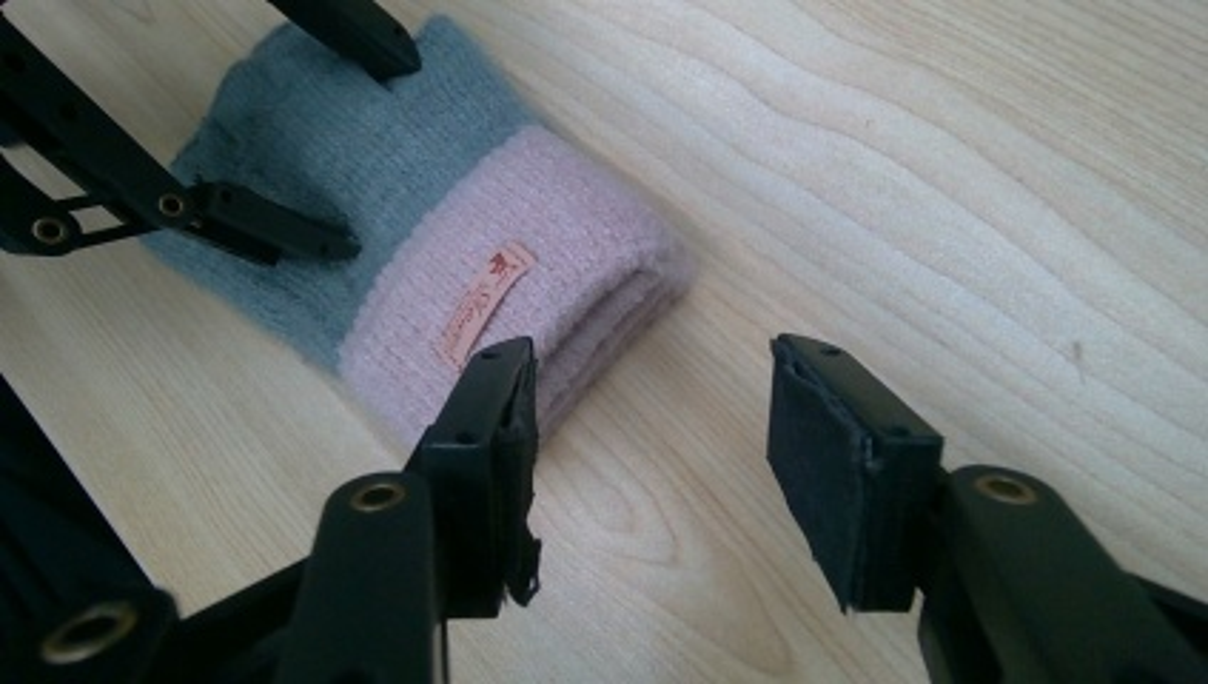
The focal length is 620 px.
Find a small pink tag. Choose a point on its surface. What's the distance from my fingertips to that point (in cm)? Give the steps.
Where the fingertips would meet: at (652, 377), depth ≈ 11.2 cm
Small pink tag: at (508, 263), depth ≈ 14.9 cm
Ahead = object depth - fingertip depth = 14.9 - 11.2 = 3.7 cm
Right of the fingertips ≈ -3.2 cm
Down from the fingertips ≈ -2.5 cm
Total distance = √(ahead² + right² + down²) = √(3.7² + (-3.2)² + (-2.5)²) = 5.5 cm
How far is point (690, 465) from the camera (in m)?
0.159
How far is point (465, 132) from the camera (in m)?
0.176
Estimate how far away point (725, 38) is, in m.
0.177
